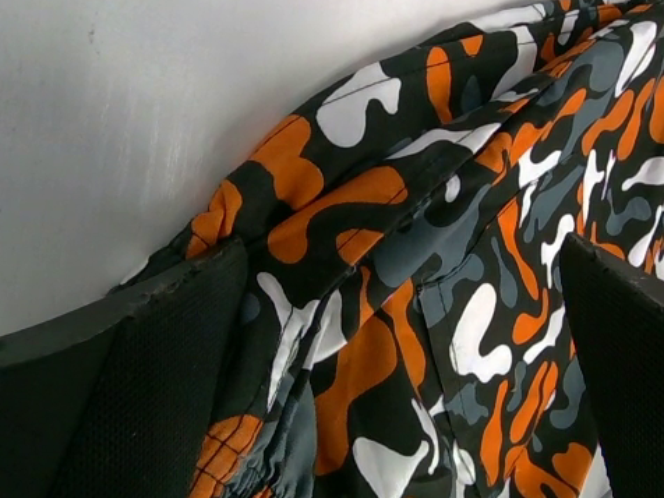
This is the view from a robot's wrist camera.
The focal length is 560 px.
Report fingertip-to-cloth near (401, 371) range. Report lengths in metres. 0.044 m.
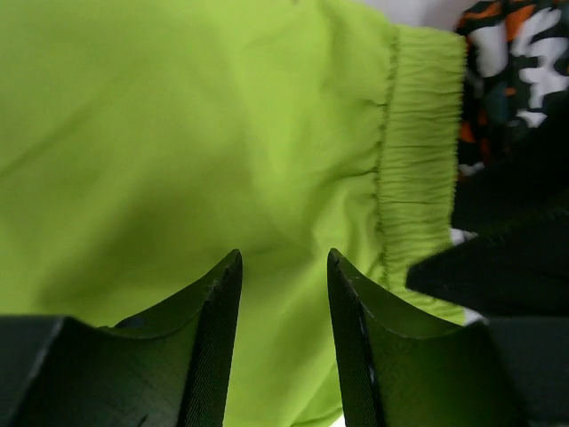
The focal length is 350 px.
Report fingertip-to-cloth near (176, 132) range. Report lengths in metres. 0.068 m.
